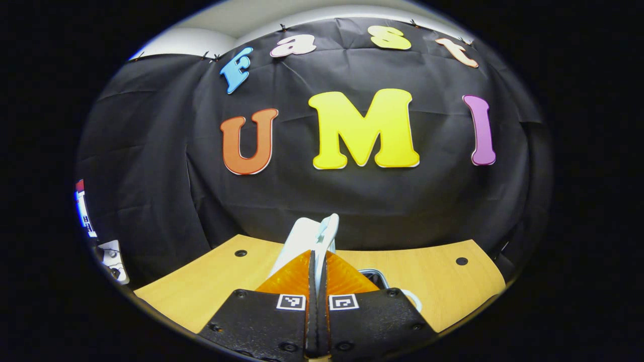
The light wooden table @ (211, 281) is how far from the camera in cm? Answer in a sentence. The camera sees the light wooden table @ (211, 281) at a depth of 32.4 cm.
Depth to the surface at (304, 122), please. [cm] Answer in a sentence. The distance between the lens and the surface at (304, 122) is 49.9 cm.
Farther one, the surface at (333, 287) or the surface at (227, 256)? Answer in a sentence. Between the surface at (333, 287) and the surface at (227, 256), the greater distance from the camera belongs to the surface at (227, 256).
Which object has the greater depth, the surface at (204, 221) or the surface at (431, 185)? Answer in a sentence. Between the surface at (204, 221) and the surface at (431, 185), the object deeper in the scene is the surface at (204, 221).
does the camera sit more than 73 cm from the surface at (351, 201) No
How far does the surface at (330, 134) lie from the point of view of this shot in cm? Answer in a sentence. The surface at (330, 134) is at a depth of 47.7 cm.
